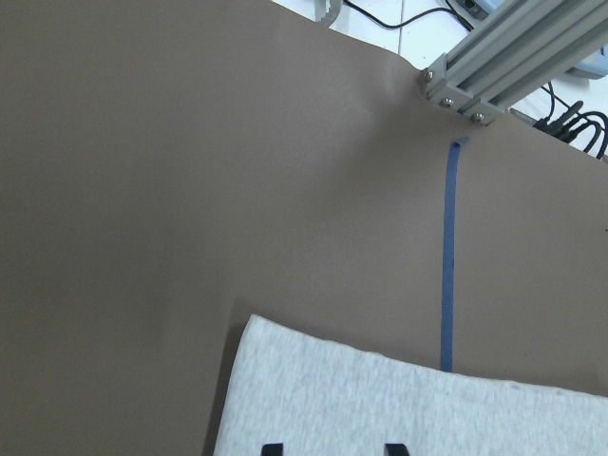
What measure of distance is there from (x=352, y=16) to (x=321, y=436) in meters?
0.451

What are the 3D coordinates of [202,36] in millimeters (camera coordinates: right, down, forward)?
(-67, -128, 292)

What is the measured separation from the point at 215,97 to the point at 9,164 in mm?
122

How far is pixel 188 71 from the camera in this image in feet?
0.919

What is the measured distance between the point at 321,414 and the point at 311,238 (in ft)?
0.340

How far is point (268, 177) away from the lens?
0.282 metres

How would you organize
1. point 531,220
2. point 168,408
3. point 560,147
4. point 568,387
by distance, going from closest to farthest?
point 168,408 < point 568,387 < point 531,220 < point 560,147

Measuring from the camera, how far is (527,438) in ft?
0.992

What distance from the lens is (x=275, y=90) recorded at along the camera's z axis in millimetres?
304

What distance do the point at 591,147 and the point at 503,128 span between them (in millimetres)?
178

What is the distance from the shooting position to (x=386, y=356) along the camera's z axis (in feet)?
0.914

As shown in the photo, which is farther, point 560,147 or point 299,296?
point 560,147

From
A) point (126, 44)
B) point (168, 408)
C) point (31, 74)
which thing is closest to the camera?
point (168, 408)

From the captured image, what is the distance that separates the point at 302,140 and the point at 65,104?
0.469 ft

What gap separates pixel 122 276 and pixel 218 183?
0.254 feet

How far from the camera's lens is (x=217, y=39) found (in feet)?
0.972

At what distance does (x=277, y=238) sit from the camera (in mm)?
272

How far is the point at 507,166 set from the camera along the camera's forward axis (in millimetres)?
380

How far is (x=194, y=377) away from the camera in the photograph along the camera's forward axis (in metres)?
0.229

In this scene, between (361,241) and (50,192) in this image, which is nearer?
(50,192)

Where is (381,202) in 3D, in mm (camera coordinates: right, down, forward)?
(54, -20, 312)

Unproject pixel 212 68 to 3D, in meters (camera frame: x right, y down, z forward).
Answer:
(-0.060, -0.105, 0.288)

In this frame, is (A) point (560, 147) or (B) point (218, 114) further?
(A) point (560, 147)
